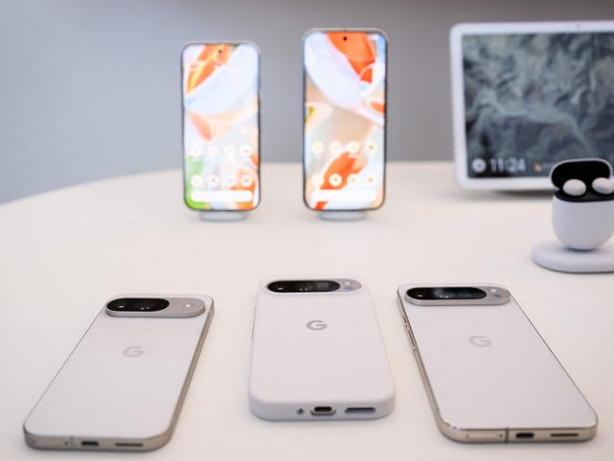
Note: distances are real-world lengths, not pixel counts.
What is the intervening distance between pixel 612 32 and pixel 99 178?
949 mm

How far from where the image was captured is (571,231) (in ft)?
2.03

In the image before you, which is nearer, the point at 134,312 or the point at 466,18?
the point at 134,312

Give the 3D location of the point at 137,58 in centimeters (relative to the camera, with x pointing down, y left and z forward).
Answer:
(-32, 32, 126)

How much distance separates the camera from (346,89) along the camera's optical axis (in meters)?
0.78

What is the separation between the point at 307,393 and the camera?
1.26 feet

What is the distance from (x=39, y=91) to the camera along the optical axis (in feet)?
4.25

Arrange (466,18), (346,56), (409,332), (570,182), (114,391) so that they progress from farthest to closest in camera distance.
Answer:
(466,18)
(346,56)
(570,182)
(409,332)
(114,391)

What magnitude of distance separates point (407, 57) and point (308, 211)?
1.76 feet

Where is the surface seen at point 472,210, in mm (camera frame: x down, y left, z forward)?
(-25, -205, 832)

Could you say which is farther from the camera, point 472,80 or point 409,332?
point 472,80

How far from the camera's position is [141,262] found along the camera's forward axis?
0.66 m

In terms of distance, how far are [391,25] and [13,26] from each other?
0.71m

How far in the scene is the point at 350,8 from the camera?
1.20 meters

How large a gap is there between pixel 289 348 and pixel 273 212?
0.40 m

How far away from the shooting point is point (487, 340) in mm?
449

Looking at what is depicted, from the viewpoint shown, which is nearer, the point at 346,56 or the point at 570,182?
the point at 570,182

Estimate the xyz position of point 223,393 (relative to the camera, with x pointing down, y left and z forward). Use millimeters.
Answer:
(99, 51, 410)

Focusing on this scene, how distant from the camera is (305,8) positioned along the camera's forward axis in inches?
47.5

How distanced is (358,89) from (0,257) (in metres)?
0.43

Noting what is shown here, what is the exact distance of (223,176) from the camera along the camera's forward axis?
2.59 feet

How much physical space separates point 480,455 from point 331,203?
0.46 metres

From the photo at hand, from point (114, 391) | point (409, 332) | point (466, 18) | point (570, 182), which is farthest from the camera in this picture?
point (466, 18)
